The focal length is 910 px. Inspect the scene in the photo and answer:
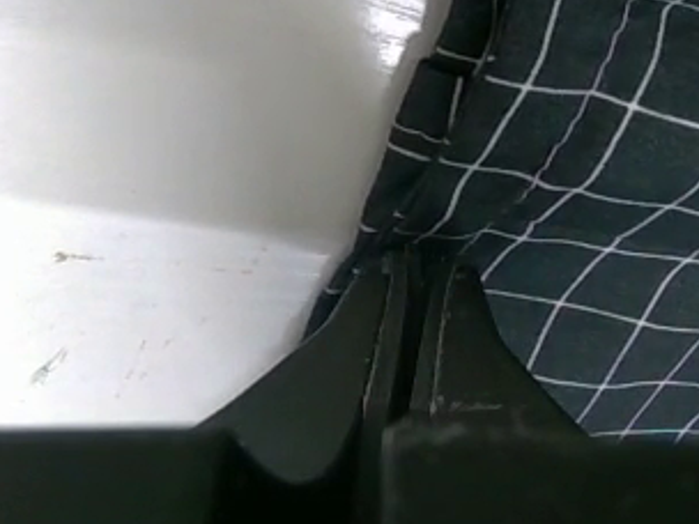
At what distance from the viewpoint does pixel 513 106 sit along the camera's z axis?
0.127 m

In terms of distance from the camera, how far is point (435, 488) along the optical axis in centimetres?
3.3

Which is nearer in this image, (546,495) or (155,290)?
(546,495)

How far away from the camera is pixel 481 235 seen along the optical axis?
0.146m

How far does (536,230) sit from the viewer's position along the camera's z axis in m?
0.147

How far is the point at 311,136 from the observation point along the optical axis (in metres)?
0.133

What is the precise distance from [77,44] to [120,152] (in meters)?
0.018

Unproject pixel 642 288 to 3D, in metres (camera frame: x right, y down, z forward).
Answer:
(0.054, 0.005, 0.163)

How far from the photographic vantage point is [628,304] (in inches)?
6.51

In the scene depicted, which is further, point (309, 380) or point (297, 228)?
point (297, 228)

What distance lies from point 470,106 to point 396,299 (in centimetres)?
2.9

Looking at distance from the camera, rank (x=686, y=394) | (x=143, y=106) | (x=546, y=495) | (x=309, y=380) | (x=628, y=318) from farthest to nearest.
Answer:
(x=686, y=394) → (x=628, y=318) → (x=143, y=106) → (x=309, y=380) → (x=546, y=495)

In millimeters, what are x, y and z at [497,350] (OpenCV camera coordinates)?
(17, 10, 103)

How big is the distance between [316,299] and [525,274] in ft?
0.119

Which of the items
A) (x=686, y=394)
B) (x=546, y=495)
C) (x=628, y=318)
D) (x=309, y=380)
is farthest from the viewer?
(x=686, y=394)

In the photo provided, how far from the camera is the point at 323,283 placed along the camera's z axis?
15.6cm

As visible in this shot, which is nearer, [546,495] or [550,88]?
[546,495]

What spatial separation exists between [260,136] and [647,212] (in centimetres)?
6.5

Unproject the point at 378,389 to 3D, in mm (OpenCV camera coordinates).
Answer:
(3, 13, 93)

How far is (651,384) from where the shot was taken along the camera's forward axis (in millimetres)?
183

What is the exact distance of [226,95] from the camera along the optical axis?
0.125 metres

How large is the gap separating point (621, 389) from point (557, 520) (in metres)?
0.158
